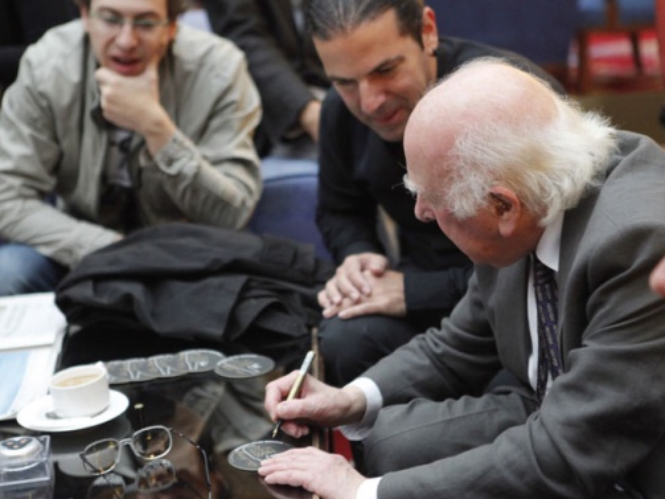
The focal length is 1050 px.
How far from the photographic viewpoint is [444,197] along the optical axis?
143 centimetres

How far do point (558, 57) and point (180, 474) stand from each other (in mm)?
2994

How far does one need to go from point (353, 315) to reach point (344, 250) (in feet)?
1.08

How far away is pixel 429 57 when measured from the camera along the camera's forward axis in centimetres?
209

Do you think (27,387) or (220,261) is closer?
(27,387)

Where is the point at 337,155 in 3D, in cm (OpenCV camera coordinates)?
(1, -21, 237)

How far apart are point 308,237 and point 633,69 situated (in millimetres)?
3591

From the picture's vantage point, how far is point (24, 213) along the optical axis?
8.43 feet

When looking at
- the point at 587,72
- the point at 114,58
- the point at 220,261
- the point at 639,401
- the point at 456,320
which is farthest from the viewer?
the point at 587,72

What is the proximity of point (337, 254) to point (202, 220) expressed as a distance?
39 centimetres

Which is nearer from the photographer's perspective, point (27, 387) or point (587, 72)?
point (27, 387)

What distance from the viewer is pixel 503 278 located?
159 cm

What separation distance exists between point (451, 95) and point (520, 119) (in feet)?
0.34

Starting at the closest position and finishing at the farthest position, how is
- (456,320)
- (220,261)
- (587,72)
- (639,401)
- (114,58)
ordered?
(639,401), (456,320), (220,261), (114,58), (587,72)

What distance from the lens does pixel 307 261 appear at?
2.24 m

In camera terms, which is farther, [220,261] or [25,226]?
[25,226]

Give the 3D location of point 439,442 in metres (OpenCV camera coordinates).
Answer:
(0.17, 0.30, 1.65)

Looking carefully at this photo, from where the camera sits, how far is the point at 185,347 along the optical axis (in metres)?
2.00

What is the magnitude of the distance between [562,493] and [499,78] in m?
0.55

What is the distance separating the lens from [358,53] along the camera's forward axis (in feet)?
6.52

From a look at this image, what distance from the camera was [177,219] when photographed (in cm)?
269

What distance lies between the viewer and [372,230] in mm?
2448

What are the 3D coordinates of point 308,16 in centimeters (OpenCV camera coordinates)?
(-5, -47, 210)
